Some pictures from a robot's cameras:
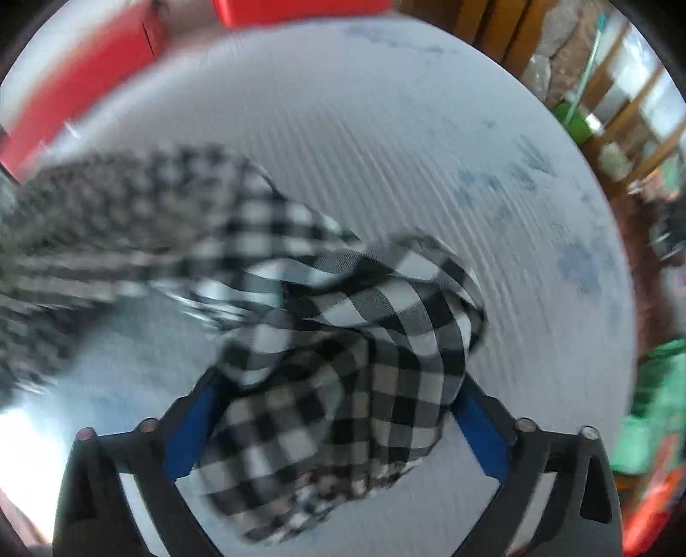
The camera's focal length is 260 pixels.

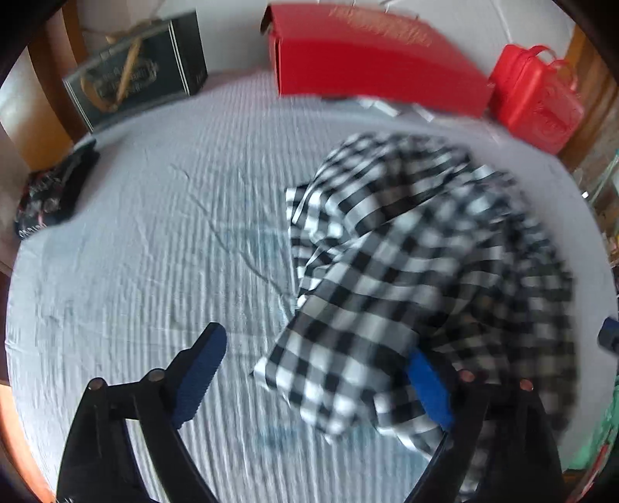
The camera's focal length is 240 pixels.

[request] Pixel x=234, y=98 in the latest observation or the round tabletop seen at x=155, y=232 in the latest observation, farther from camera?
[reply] Pixel x=234, y=98 in the latest observation
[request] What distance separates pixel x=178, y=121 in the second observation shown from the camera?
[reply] 306 mm
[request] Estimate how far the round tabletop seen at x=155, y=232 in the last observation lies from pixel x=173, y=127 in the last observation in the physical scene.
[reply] 212 mm
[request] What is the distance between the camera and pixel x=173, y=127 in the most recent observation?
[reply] 299 mm
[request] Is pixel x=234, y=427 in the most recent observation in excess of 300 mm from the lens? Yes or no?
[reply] No
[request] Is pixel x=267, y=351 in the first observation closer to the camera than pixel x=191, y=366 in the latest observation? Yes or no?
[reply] No
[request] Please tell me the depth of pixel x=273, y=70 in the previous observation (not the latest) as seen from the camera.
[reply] 184 mm
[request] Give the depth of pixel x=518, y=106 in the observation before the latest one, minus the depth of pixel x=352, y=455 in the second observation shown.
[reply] 65 mm
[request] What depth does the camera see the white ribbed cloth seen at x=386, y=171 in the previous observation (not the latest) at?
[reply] 156 mm
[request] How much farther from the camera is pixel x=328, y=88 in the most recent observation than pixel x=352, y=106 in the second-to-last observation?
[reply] 87 mm
